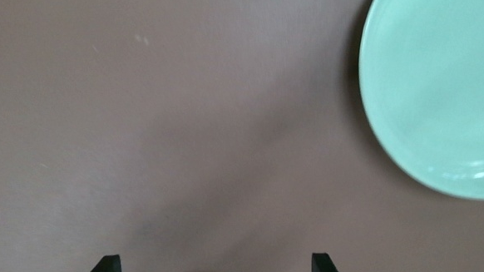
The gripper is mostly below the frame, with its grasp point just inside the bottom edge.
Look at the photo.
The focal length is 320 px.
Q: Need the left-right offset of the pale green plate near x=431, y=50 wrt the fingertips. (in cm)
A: About 15.5 centimetres right.
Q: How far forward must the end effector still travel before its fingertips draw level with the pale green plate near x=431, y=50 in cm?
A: About 8.5 centimetres, forward only.
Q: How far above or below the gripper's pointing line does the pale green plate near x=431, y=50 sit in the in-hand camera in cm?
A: 11.9 centimetres up relative to the gripper axis.
